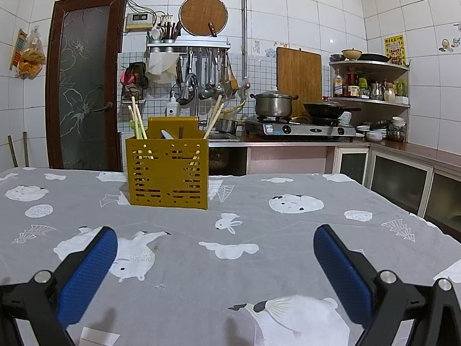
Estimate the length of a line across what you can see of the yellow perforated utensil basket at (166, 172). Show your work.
Actual size ≈ 14.9 cm
Opposite edges: (127, 163), (208, 163)
Apparent size = 208 - 127 = 81 px
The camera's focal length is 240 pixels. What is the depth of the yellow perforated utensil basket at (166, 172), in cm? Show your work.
Distance from the camera = focal length × actual size / apparent size = 240 × 14.9 / 81 = 44.1 cm
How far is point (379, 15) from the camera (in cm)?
158.4
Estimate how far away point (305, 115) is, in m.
1.78
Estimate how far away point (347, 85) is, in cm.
174.5
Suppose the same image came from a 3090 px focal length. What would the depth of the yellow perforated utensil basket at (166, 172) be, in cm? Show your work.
Distance from the camera = focal length × actual size / apparent size = 3090 × 14.9 / 81 = 568.4 cm
